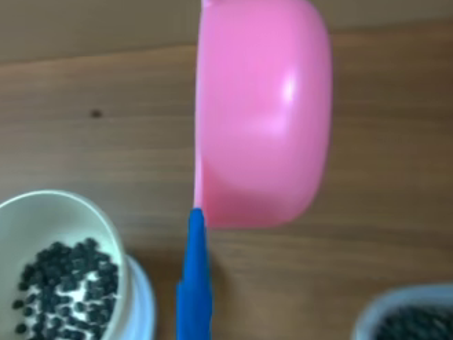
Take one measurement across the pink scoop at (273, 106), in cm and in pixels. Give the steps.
Real size ≈ 3.4 cm
Endpoints: (196, 105), (330, 107)
Size in the image = √((330 − 196)² + (107 − 105)²) = 134 px
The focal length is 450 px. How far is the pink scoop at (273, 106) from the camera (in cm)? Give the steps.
Depth = focal length × real size / size in the image = 450 × 3.4 / 134 = 11.4 cm
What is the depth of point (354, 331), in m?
0.375
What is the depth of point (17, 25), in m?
0.538
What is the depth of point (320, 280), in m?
0.397
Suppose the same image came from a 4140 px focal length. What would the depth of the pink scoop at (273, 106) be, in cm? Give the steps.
Depth = focal length × real size / size in the image = 4140 × 3.4 / 134 = 105.0 cm
